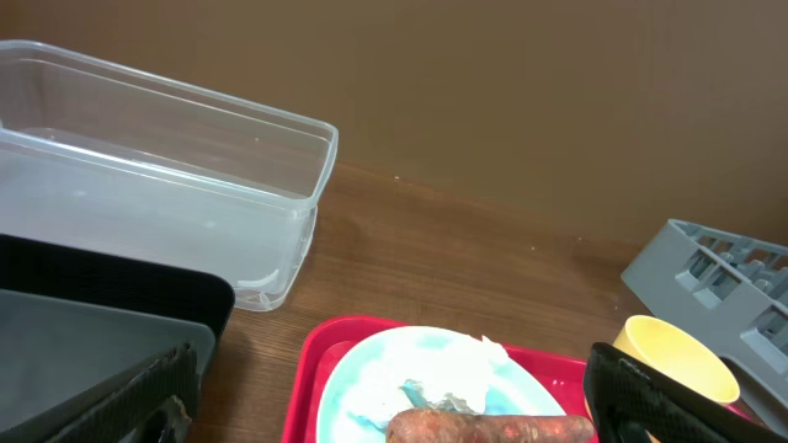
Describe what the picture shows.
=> A red tray on a brown wooden-looking surface holds a pale blue plate with crumpled white tissue and a brownish-orange object, with a yellow cup beside the plate, a clear bin and a black container to the left, a grey rack to the right, and dark gripper fingers at the bottom edge.
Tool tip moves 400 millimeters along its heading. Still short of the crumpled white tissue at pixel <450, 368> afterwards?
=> no
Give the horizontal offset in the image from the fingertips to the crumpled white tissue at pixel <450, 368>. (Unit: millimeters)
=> right: 45 millimeters
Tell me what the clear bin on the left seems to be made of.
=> The clear bin seems to be made of transparent plastic.
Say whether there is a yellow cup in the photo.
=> Yes, a yellow cup is lying on its side on the right.
